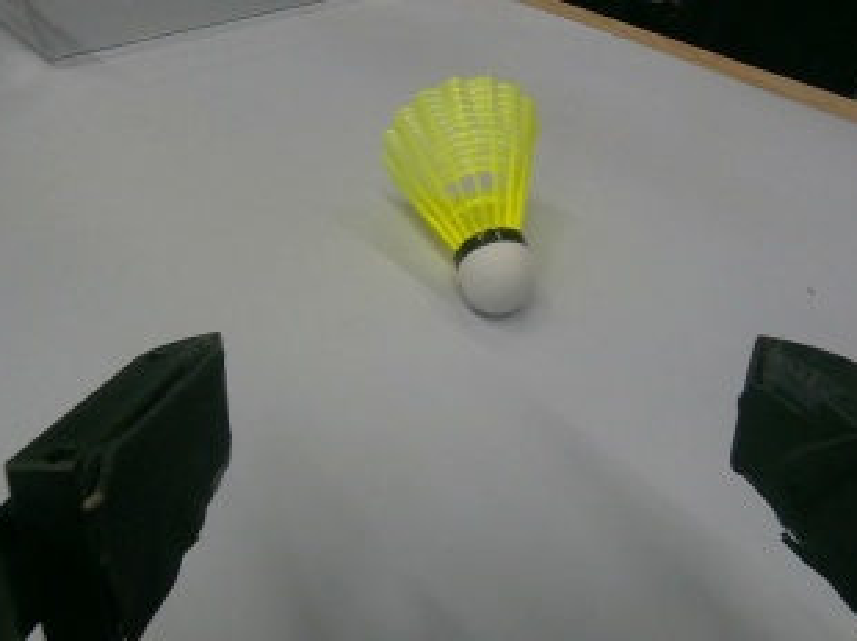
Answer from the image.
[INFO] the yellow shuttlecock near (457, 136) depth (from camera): 0.22 metres.
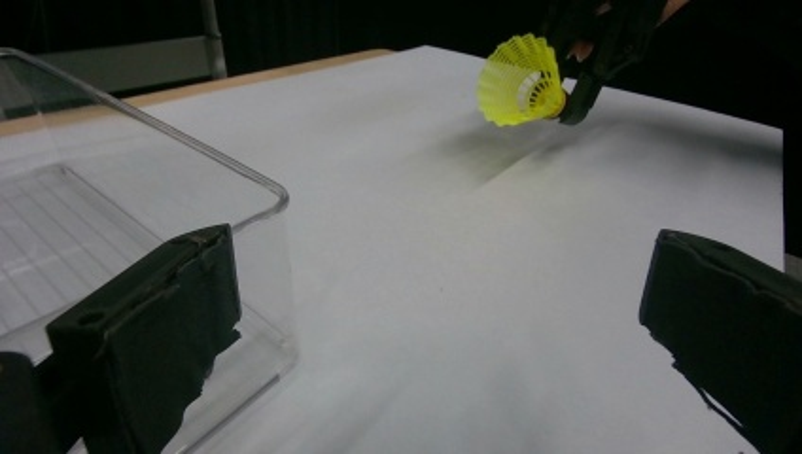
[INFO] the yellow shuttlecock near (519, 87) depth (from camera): 0.31 metres.
